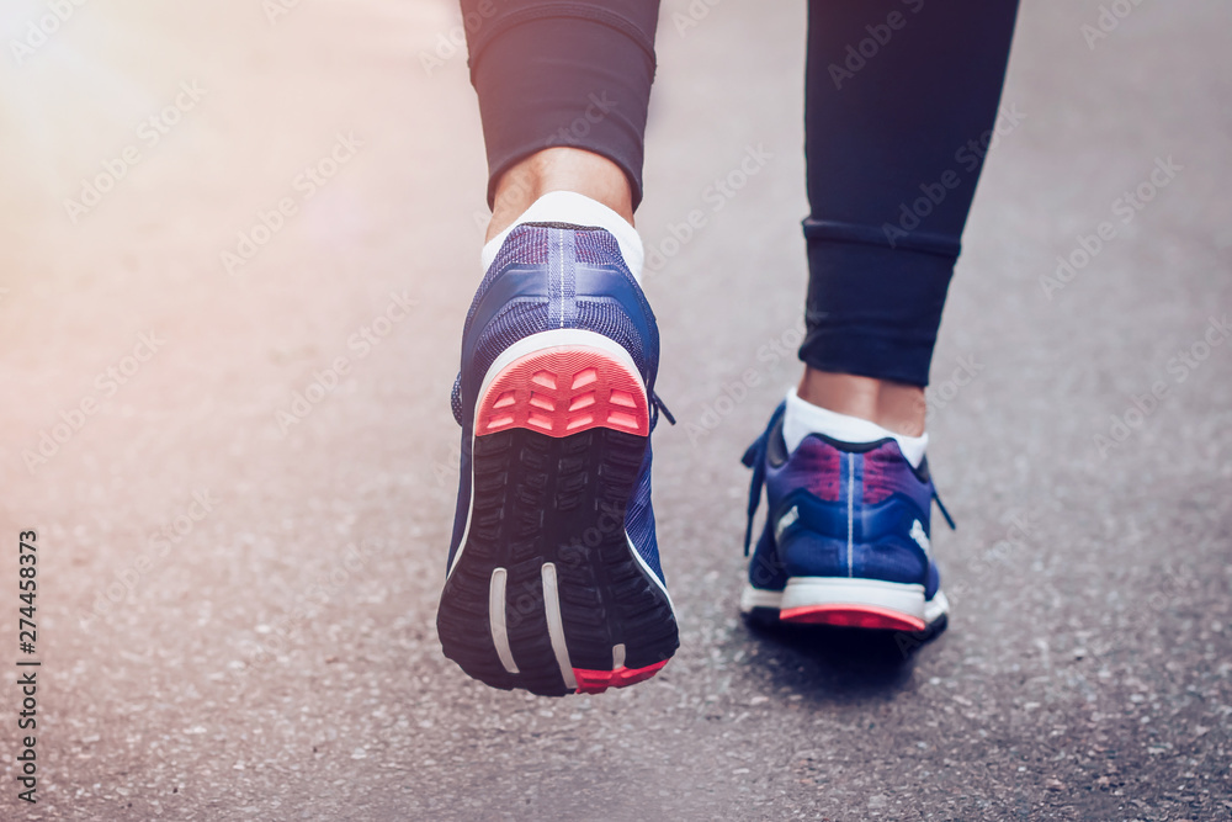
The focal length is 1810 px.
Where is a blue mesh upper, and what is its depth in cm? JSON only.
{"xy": [540, 311], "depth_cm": 75.8}
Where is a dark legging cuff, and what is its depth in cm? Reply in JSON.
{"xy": [875, 300], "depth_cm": 96.7}
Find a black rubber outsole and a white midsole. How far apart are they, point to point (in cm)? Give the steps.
Black rubber outsole: pixel (559, 534), depth ≈ 78.9 cm
White midsole: pixel (847, 597), depth ≈ 92.8 cm
Difference in the image plane ≈ 14.9 cm
Depth difference = 92.8 − 78.9 = 13.9 cm
Distance = √(difference in the image plane² + depth difference²) = √(14.9² + 13.9²) = 20.4 cm
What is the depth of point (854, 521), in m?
0.95
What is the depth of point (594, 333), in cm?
75.2
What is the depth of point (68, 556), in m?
1.09
